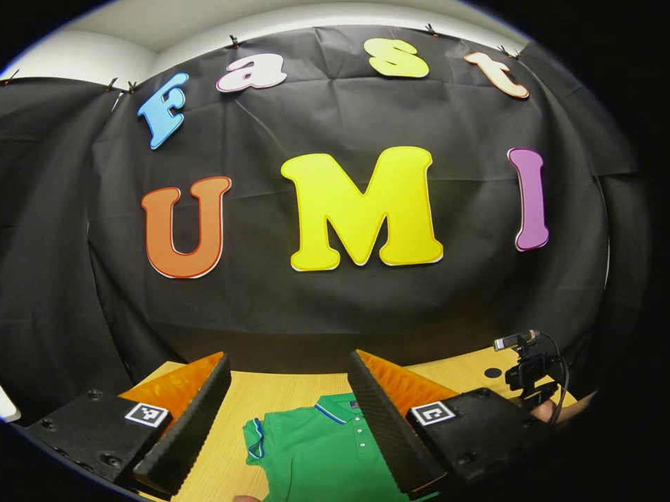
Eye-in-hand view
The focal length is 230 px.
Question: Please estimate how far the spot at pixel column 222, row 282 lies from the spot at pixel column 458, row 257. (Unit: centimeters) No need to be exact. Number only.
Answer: 54

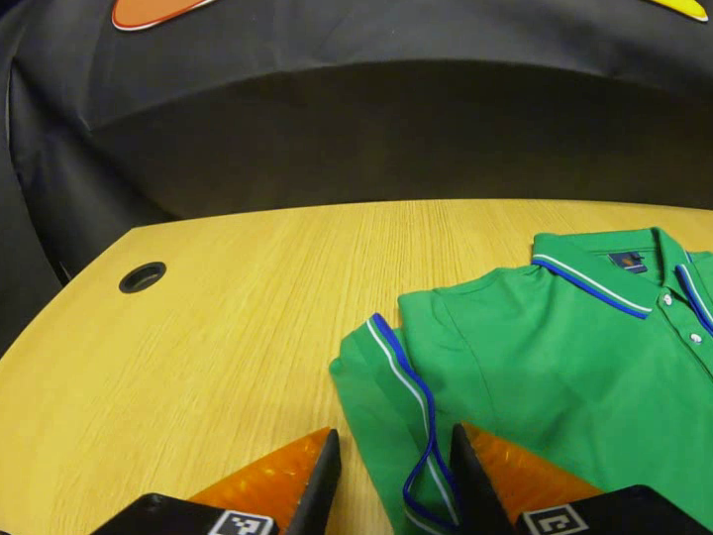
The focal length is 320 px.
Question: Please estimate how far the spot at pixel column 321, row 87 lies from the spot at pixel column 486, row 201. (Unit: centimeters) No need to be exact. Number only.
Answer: 21

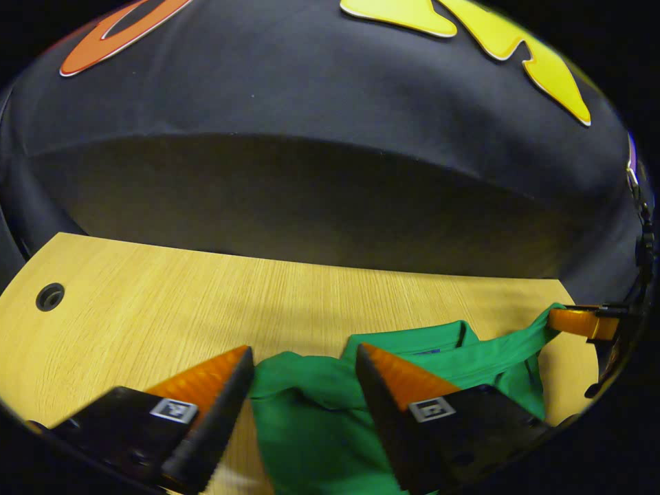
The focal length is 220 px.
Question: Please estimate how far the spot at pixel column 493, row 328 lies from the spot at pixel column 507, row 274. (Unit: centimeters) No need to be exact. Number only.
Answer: 16

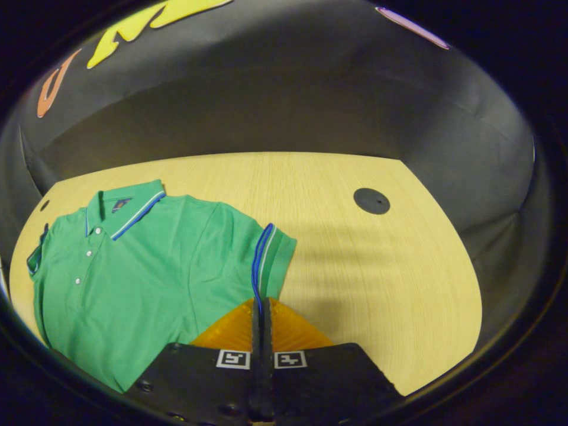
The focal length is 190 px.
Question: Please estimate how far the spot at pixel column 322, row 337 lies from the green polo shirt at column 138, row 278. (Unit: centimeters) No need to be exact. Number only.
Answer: 18

